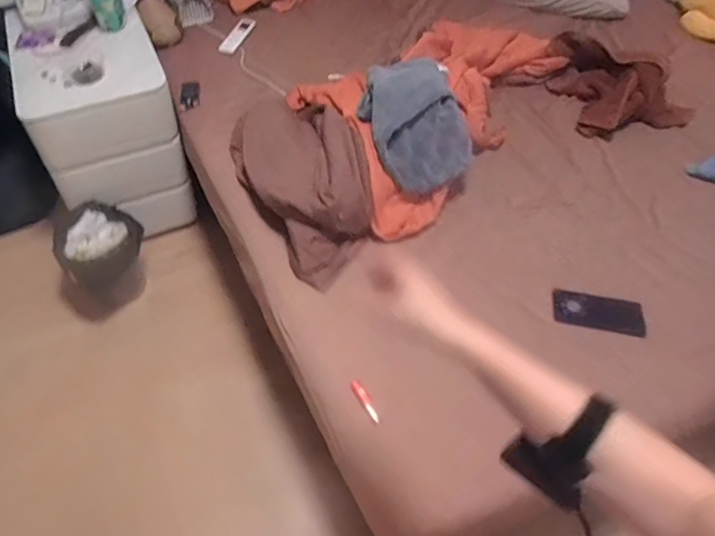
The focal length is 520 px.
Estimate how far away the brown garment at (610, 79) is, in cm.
139.0
